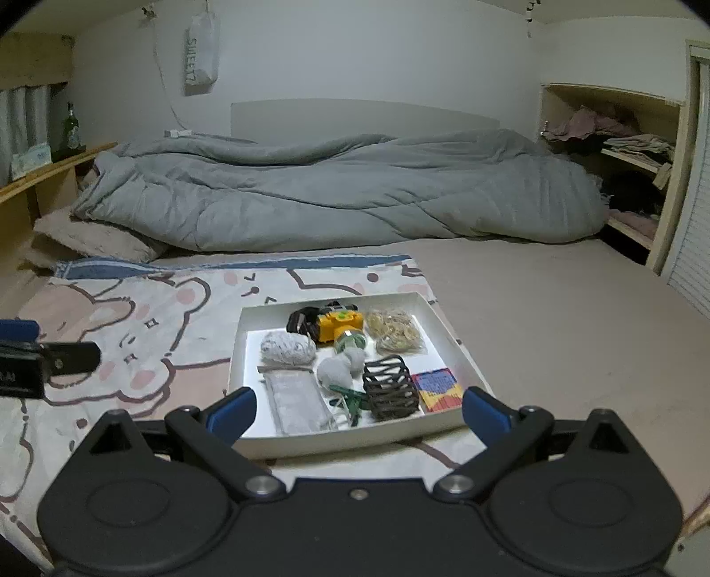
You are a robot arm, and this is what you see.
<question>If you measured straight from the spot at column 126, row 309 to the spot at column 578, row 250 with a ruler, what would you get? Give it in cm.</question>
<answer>130.0 centimetres</answer>
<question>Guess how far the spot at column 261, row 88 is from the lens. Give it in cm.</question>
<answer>106.4 centimetres</answer>
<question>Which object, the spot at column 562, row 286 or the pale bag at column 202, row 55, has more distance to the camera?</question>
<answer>the pale bag at column 202, row 55</answer>
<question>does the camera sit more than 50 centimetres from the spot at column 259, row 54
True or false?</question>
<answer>true</answer>
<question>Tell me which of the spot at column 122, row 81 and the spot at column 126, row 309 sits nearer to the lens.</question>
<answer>the spot at column 126, row 309</answer>
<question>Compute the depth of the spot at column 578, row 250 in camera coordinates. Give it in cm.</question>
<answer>93.3 centimetres</answer>
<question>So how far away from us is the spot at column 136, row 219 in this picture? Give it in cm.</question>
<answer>70.8 centimetres</answer>
